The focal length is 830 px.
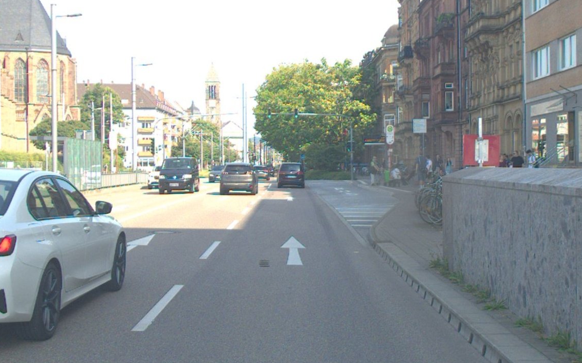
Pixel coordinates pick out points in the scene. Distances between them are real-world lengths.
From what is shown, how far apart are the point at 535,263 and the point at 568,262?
2.86 feet

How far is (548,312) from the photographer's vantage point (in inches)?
278

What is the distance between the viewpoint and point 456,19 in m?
62.6

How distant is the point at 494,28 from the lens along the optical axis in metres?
50.8

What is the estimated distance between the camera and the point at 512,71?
49452mm

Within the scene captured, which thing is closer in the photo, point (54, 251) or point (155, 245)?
point (54, 251)

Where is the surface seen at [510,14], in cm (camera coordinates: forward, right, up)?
(4873, 1307, 954)

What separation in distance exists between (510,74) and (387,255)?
37781mm

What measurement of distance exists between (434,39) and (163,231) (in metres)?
57.5

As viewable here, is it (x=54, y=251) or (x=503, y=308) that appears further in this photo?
(x=503, y=308)

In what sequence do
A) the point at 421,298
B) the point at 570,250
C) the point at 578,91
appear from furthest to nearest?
the point at 578,91 > the point at 421,298 > the point at 570,250

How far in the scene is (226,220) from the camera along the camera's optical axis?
23.0 meters

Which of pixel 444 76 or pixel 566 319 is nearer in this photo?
pixel 566 319

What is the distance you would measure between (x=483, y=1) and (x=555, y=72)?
15218 millimetres

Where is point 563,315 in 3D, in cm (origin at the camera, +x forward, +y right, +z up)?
(653, 216, -102)

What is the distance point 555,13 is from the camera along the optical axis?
40.3m

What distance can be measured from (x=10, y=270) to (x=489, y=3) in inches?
1999

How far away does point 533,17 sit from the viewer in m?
44.0

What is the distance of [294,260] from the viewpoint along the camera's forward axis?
540 inches

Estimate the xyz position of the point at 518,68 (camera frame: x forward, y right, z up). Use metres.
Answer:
(48.12, 13.36, 6.32)

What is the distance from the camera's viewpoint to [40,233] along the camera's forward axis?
7.17m

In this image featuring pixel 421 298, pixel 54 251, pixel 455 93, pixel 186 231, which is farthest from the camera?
pixel 455 93

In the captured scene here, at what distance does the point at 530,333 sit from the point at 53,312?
4.17 meters
